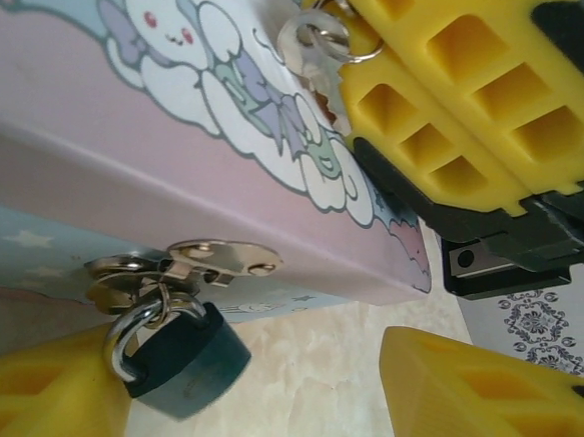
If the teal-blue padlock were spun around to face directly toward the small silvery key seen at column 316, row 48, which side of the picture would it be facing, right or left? Right.
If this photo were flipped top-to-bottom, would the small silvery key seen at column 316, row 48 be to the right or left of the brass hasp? Right.
